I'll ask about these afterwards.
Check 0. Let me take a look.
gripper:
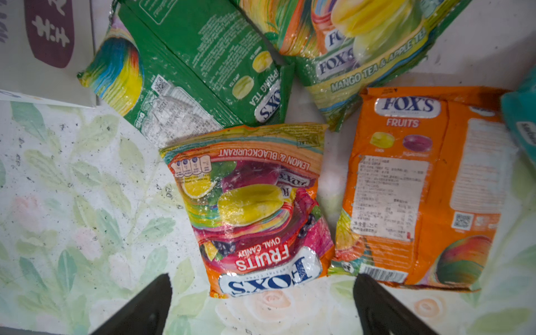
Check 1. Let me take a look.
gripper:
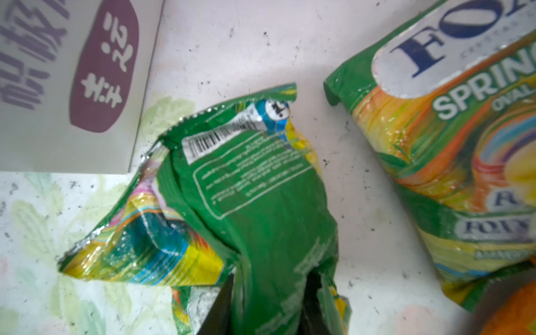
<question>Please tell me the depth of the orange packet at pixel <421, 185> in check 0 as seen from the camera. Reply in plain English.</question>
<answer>Roughly 13.8 cm.</answer>
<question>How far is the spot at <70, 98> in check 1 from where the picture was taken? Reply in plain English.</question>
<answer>Estimated at 8.9 cm.</answer>
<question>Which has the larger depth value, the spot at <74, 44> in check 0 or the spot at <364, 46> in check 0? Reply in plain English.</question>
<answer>Probably the spot at <74, 44> in check 0.</answer>
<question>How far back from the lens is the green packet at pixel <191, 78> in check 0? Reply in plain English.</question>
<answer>The depth is 13.9 cm.</answer>
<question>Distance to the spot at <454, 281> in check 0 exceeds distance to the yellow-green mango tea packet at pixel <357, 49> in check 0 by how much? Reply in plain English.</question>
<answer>Around 2.8 cm, I think.</answer>
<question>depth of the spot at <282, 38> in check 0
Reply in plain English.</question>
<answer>Looks like 13.4 cm.</answer>
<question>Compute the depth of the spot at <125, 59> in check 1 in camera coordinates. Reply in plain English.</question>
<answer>Close to 11.2 cm.</answer>
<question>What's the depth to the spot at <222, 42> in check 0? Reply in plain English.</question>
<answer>Looks like 13.3 cm.</answer>
